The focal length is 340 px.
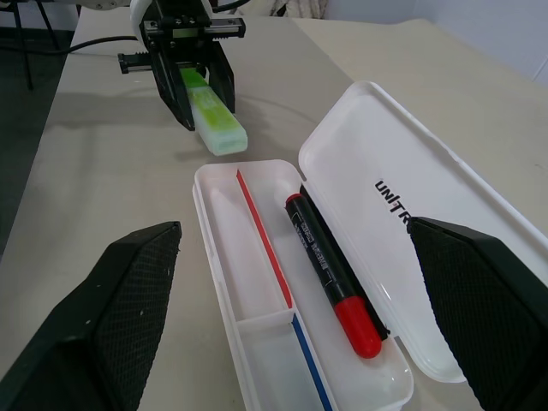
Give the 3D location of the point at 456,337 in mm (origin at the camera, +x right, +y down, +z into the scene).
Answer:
(43, 31, 77)

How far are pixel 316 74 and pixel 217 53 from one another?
243 millimetres

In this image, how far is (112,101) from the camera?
14.08 inches

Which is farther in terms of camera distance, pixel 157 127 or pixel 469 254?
pixel 157 127

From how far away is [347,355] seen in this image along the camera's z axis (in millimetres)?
195

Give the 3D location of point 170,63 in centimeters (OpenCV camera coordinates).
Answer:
(-7.2, -10.3, 24.8)

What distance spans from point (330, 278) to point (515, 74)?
607 millimetres

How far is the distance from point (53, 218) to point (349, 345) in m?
0.22

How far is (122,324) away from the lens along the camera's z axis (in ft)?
0.21

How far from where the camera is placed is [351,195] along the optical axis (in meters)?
0.24

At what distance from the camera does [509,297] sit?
63 mm

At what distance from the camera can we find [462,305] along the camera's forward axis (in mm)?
76

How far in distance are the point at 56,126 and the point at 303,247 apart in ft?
0.85

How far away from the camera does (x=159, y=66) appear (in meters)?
0.25

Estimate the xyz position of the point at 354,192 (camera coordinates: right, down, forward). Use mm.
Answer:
(60, -9, 240)

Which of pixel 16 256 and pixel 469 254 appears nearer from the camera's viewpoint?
pixel 469 254

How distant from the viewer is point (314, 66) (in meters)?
0.50

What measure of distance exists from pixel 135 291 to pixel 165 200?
207 millimetres

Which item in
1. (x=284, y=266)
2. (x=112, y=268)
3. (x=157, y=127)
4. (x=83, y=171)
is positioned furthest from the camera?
(x=157, y=127)

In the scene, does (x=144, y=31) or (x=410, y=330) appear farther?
(x=144, y=31)

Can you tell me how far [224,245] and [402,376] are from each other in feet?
0.44

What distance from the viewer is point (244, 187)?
270mm

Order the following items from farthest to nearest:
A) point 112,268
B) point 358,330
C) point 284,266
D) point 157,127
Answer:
1. point 157,127
2. point 284,266
3. point 358,330
4. point 112,268
